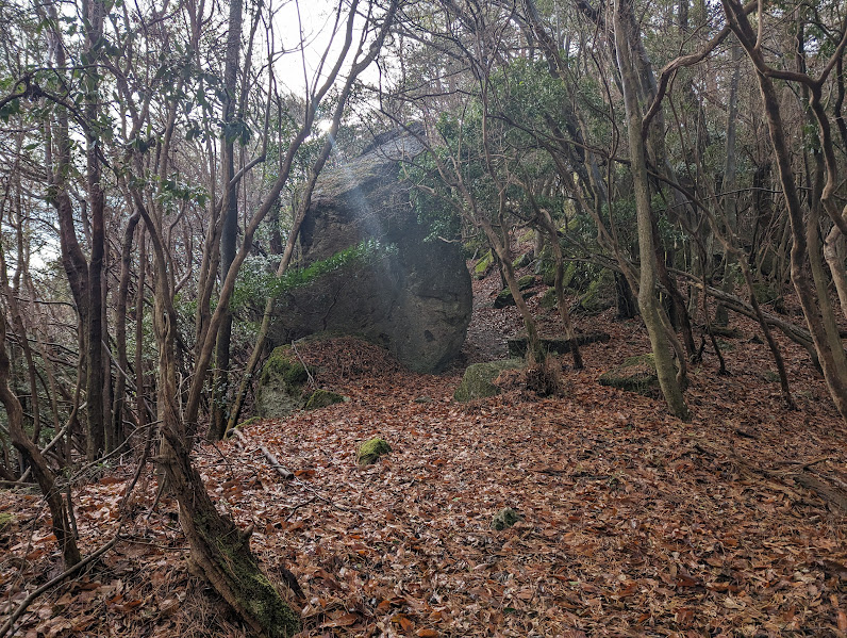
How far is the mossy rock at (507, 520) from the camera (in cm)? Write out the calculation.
Edges: (491, 528), (516, 511)
Real span: about 32.2 cm
Span in the image = sqrt((516 - 491)^2 + (528 - 511)^2) = 30 px
Focal length: about 500 px
Distance = focal length * real span / span in the image = 500 * 32.2 / 30 = 536.7 cm
